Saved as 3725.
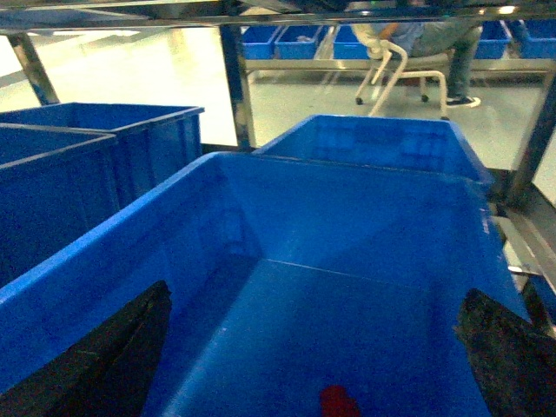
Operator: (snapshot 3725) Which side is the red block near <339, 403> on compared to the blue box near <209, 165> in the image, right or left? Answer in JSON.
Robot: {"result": "right"}
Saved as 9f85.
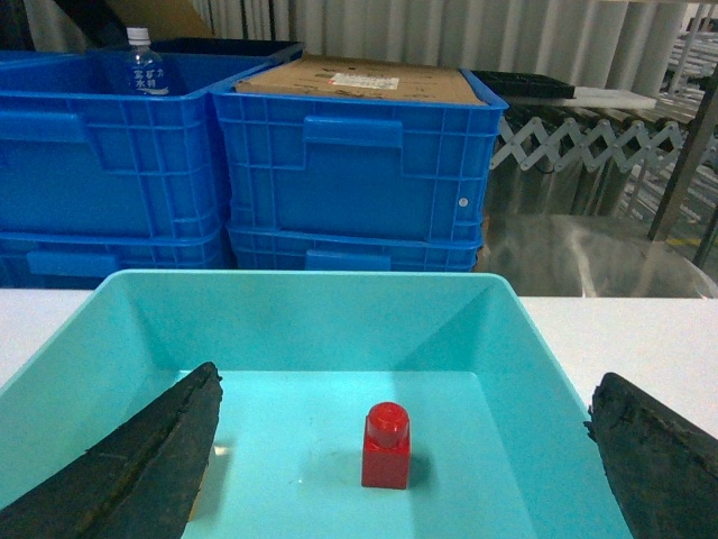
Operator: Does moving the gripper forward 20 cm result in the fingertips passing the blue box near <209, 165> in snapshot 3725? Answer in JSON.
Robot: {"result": false}
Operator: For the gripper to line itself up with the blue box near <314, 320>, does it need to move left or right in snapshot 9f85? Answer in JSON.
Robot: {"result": "left"}
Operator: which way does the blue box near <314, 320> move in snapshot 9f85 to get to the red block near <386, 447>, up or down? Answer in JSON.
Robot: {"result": "down"}
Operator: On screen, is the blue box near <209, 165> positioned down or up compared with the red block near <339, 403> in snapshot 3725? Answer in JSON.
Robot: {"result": "up"}
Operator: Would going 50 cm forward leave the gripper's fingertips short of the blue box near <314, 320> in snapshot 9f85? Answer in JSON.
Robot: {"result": false}
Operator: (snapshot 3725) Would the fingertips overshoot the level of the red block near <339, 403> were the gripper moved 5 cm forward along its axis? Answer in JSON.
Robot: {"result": false}
